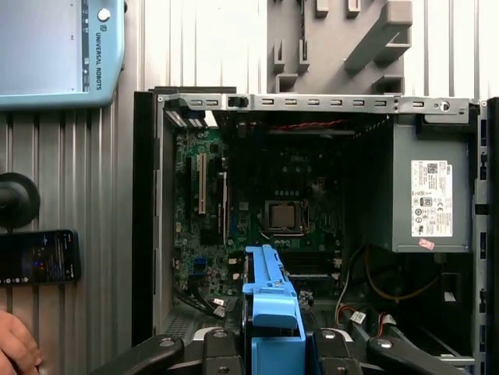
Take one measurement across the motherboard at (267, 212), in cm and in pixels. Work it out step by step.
True size ≈ 24.5 cm
Edge pixels: (176, 211), (343, 213)
Size in pixels = √((343 − 176)² + (213 − 211)²) = 167 px
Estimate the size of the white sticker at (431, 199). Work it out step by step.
True size ≈ 7.6 cm
Edge pixels: (431, 161), (431, 236)
Size in pixels = 236 − 161 = 75 px
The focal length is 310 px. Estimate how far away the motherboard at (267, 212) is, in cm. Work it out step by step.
Distance from the camera = focal length × true size / size in pixels = 310 × 24.5 / 167 = 45.5 cm
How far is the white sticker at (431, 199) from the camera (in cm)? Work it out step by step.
Distance from the camera = focal length × true size / size in pixels = 310 × 7.6 / 75 = 31.4 cm
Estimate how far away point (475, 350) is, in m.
0.302
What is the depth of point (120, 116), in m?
0.462
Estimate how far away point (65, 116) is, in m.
0.462
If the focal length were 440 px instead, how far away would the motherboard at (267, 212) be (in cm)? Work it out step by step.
Distance from the camera = focal length × true size / size in pixels = 440 × 24.5 / 167 = 64.6 cm
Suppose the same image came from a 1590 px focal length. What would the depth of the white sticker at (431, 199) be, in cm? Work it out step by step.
Distance from the camera = focal length × true size / size in pixels = 1590 × 7.6 / 75 = 161.1 cm
